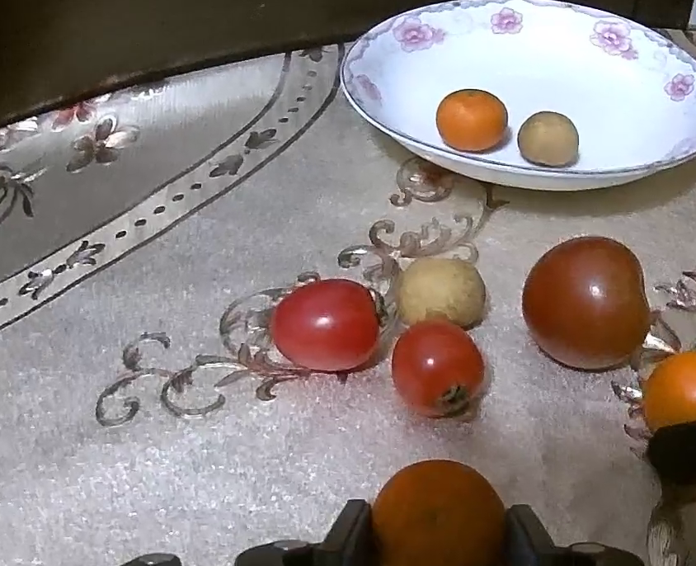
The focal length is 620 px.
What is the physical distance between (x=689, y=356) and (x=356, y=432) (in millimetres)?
102

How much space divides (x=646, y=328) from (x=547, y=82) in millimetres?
182

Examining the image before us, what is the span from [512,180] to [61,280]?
18.8cm

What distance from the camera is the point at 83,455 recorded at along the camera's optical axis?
18.4cm

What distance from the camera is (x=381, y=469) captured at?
6.79 inches

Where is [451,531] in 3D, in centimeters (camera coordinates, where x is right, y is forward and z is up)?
(2.2, 12.7, -5.5)

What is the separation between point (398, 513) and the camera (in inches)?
5.19

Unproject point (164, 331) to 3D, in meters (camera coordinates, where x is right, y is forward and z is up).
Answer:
(-0.068, 0.219, -0.016)

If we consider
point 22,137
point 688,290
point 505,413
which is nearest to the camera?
point 505,413

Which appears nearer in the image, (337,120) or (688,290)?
(688,290)

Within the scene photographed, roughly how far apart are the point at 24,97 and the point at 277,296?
0.793ft

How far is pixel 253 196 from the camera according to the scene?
0.880 feet

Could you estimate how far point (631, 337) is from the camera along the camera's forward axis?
169 millimetres

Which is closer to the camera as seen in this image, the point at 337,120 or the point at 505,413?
the point at 505,413

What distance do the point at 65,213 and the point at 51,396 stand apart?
11.1 centimetres

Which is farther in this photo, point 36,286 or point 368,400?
point 36,286

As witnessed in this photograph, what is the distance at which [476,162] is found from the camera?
21.7 cm

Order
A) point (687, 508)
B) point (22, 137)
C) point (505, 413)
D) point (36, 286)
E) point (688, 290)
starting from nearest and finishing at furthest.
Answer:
point (687, 508)
point (505, 413)
point (688, 290)
point (36, 286)
point (22, 137)

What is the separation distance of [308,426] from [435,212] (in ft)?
0.355

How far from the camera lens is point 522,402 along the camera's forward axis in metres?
0.183

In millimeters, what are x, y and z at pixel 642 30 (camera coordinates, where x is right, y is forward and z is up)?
(155, 292, 145)

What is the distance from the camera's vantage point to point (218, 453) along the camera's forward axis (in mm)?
181

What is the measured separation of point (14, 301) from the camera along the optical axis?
0.787 ft
